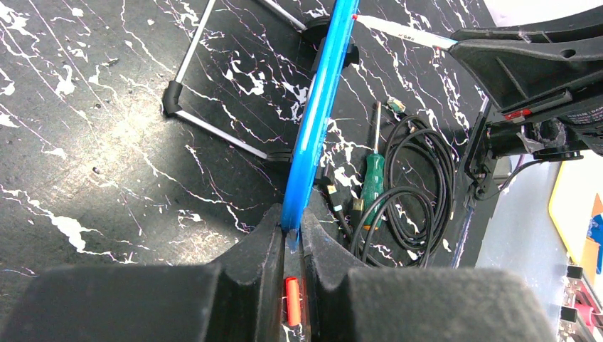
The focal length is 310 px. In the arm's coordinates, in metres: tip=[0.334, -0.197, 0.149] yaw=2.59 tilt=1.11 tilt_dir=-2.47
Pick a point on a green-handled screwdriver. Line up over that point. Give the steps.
Green-handled screwdriver: pixel (375, 160)
Where the gripper would land: (203, 211)
Offset right in the picture: about 0.192 m
Offset up in the picture: about 0.060 m
Picture right, in the arm's axes = (cos(yaw), sin(yaw)) = (cos(2.59), sin(2.59)) = (-0.852, 0.524)
Picture up, in the arm's axes = (-sin(yaw), cos(yaw)) = (-0.524, -0.852)
Move = offset right * picture right + offset up * picture up = 0.192 * (-0.852, 0.524) + 0.060 * (-0.524, -0.852) = (-0.195, 0.049) m
Goal = tip + move = (0.334, -0.197) + (-0.195, 0.049) = (0.139, -0.148) m
Length of the move = sqrt((-0.195)^2 + 0.049^2) = 0.201 m
Lined up before the move (within 0.02 m)? 0.201 >= 0.02, so no
